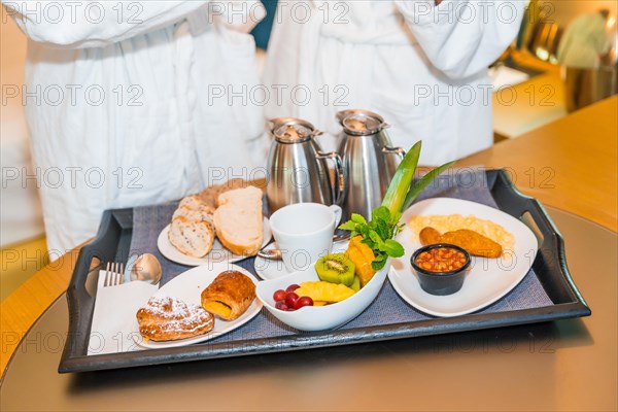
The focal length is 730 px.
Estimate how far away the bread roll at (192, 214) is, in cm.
140.6
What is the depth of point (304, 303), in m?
1.103
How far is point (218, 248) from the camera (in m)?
1.359
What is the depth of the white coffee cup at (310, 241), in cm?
125.3
